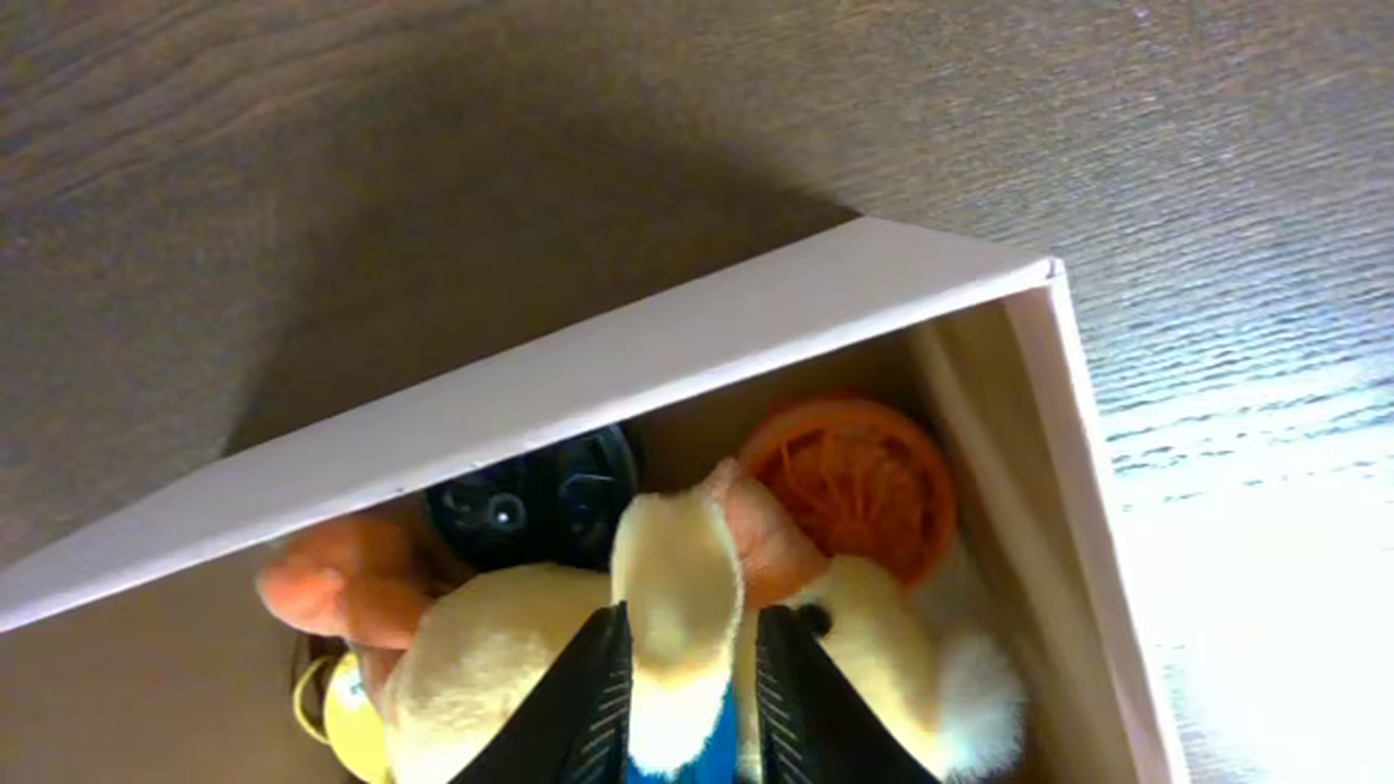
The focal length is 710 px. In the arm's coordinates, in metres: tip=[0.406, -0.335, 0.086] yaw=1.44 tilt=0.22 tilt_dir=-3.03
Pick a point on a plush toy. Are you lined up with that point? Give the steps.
Plush toy: at (676, 589)
Spot straight below the gripper: (697, 610)
Offset right in the picture: about -0.003 m
Offset up in the picture: about 0.002 m
Picture right, in the arm's axes = (cos(yaw), sin(yaw)) = (cos(1.44), sin(1.44)) = (0.130, 0.991)
Picture up, in the arm's axes = (-sin(yaw), cos(yaw)) = (-0.991, 0.130)
Move = offset right * picture right + offset up * picture up = -0.003 * (0.130, 0.991) + 0.002 * (-0.991, 0.130) = (-0.002, -0.003) m
New position = tip + move = (0.406, -0.335) + (-0.002, -0.003) = (0.404, -0.338) m
Length of the move = sqrt((-0.002)^2 + (-0.003)^2) = 0.004 m
Lined up (within 0.02 m)? 0.004 < 0.02, so yes
